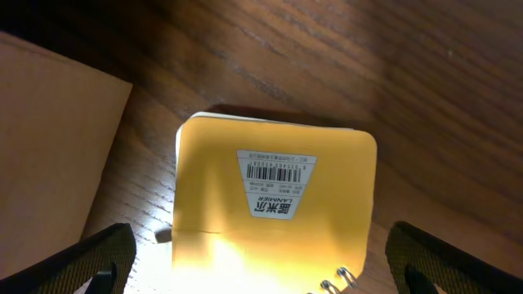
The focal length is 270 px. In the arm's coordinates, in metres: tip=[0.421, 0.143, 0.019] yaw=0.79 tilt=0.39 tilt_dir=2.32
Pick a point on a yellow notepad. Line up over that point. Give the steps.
Yellow notepad: at (274, 178)
Spot straight below the gripper: (258, 232)
Error right in the picture ≈ 0.006 m
Error up in the picture ≈ 0.022 m
Picture right, in the arm's axes = (cos(yaw), sin(yaw)) = (cos(0.79), sin(0.79)) = (0.704, 0.710)
Picture up, in the arm's axes = (-sin(yaw), cos(yaw)) = (-0.710, 0.704)
Move = error right × picture right + error up × picture up = 0.006 × (0.704, 0.710) + 0.022 × (-0.710, 0.704) = (-0.011, 0.020) m
Target = tip + move = (0.421, 0.143) + (-0.011, 0.020) = (0.410, 0.163) m
Length of the move = √((-0.011)² + 0.020²) = 0.023 m
Lined up before moving (within 0.02 m)? 0.023 ≥ 0.02, so no
